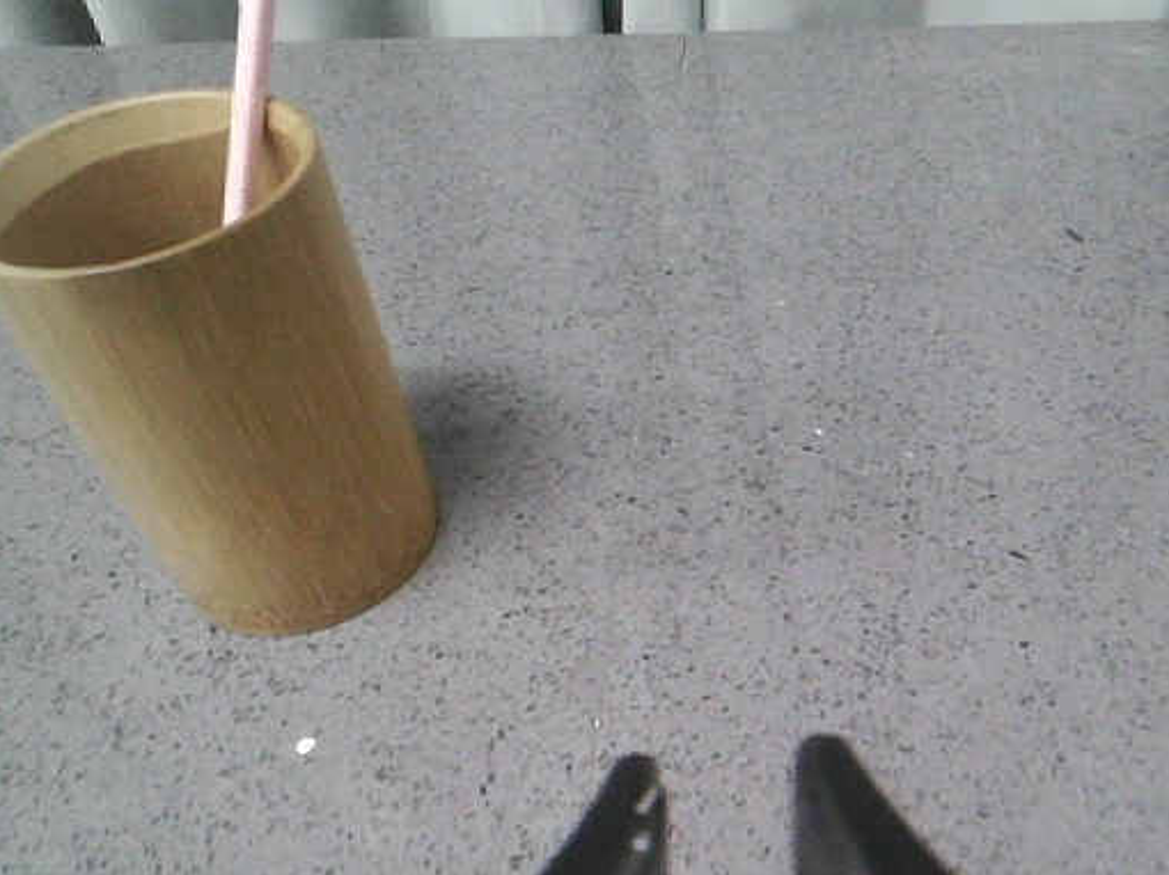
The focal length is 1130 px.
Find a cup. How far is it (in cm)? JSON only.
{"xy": [212, 356], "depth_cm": 25.5}
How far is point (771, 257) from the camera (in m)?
0.45
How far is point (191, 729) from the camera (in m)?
0.31
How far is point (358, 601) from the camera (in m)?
0.33
